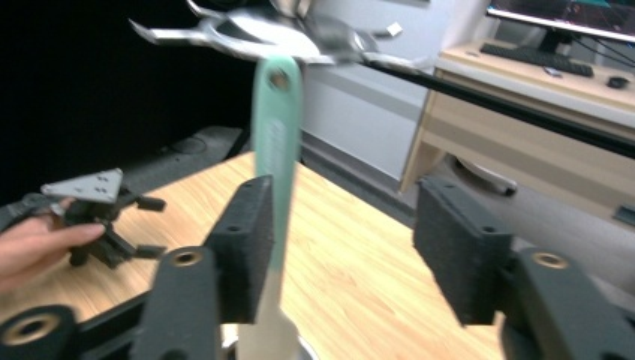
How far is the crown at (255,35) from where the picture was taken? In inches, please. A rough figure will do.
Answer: 5 inches or so.
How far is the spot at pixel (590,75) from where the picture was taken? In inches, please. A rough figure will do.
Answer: 48 inches or so.
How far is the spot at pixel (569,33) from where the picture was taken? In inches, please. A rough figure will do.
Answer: 50 inches or so.
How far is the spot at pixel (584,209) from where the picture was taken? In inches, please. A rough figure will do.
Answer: 48 inches or so.
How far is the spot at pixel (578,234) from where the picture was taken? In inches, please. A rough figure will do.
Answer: 64 inches or so.
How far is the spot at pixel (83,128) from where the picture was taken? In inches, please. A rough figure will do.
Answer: 55 inches or so.
